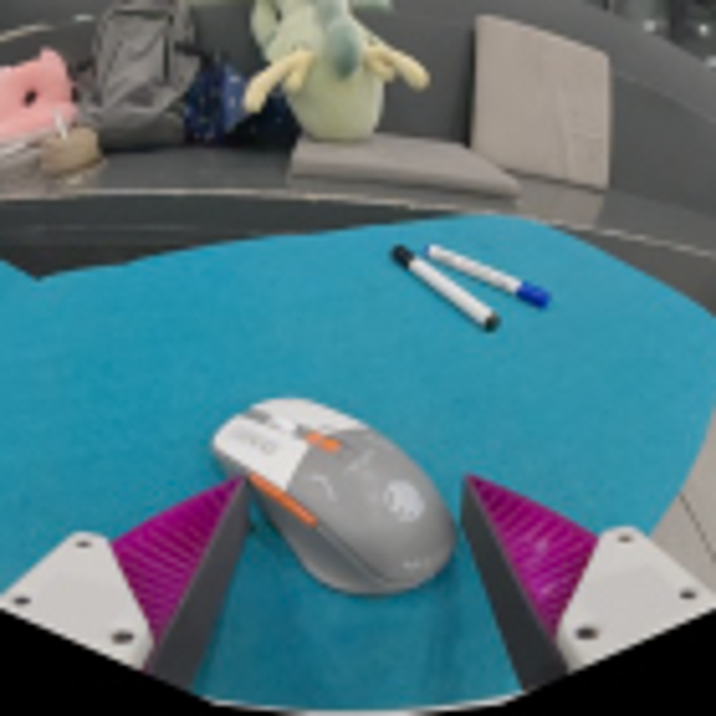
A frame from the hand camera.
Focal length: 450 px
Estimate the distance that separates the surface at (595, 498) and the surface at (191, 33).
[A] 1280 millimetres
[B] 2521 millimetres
A

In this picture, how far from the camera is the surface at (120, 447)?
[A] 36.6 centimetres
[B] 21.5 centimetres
B

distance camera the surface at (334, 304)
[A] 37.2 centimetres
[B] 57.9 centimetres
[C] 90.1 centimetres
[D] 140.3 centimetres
A

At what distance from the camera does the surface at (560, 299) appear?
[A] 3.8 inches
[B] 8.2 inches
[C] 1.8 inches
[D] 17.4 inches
D

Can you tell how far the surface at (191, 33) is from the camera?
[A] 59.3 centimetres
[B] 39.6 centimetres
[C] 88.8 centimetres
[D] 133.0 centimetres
C

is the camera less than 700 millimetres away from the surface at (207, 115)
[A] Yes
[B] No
B

